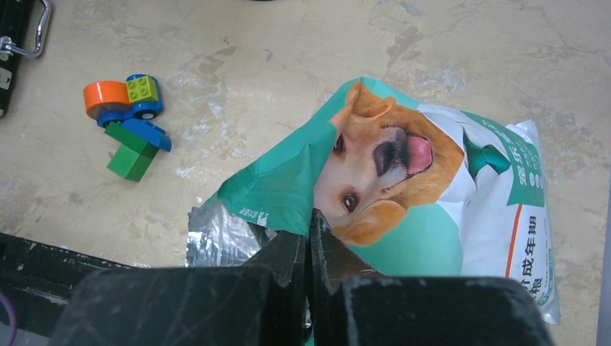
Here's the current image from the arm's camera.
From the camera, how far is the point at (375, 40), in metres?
0.449 m
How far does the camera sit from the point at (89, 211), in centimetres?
44.1 cm
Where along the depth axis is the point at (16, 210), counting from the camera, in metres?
0.449 m
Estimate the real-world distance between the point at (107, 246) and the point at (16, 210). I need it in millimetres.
154 mm
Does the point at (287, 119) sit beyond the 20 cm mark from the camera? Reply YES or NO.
YES
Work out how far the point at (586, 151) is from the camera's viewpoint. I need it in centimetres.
40.4 cm
